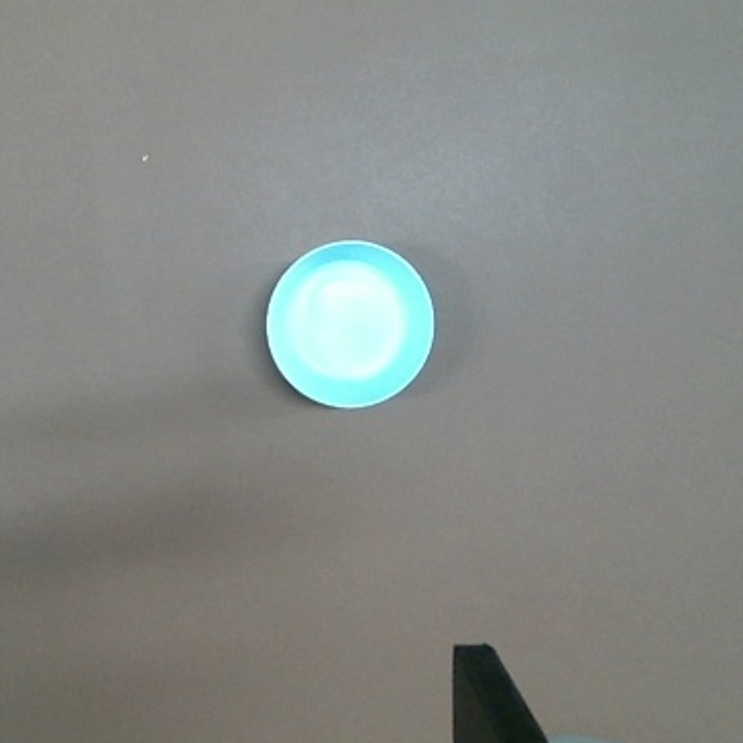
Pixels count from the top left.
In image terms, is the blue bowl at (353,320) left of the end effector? no
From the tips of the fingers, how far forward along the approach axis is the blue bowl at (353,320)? 43.4 centimetres
